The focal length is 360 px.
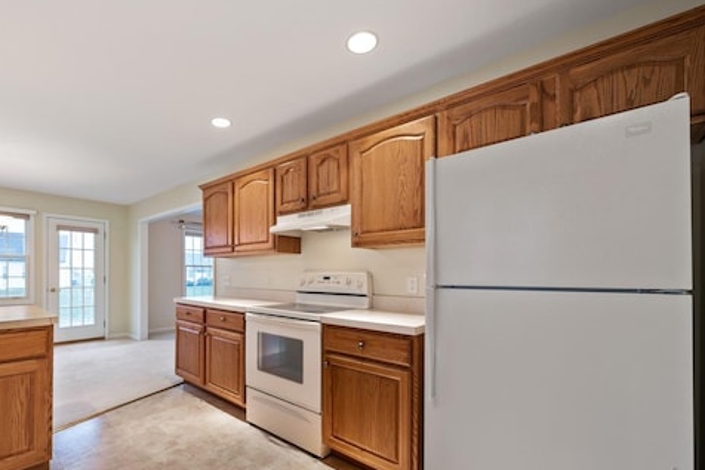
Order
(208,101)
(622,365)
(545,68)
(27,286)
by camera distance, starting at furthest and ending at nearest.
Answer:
(27,286) > (208,101) > (545,68) > (622,365)

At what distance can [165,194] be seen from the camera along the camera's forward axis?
201 inches

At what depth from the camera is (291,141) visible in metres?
3.35

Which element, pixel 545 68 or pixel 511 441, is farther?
pixel 545 68

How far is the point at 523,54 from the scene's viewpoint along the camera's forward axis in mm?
2198

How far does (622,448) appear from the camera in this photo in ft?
3.85

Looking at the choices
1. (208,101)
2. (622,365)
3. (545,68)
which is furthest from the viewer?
(208,101)

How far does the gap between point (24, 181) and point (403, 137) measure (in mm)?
5045

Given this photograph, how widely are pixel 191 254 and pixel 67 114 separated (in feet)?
14.8

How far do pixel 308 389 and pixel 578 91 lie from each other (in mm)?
2054

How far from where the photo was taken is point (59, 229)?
506 cm

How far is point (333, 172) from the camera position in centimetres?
262

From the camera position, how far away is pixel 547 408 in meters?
1.29

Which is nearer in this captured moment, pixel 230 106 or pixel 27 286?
pixel 230 106

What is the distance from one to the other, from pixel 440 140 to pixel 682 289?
1256 mm

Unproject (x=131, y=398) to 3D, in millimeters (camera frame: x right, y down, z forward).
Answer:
(-2005, 1471, 2891)

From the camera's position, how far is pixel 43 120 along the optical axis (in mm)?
2612

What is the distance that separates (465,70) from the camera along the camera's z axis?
236 cm

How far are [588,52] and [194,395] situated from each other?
3593 mm

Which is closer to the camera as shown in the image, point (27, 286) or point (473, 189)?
point (473, 189)

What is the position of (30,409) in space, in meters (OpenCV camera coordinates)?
(-1.74, 0.94, 1.65)

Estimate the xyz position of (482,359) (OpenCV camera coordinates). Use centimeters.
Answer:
(48, 48, 142)

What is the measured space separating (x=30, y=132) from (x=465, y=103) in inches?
135
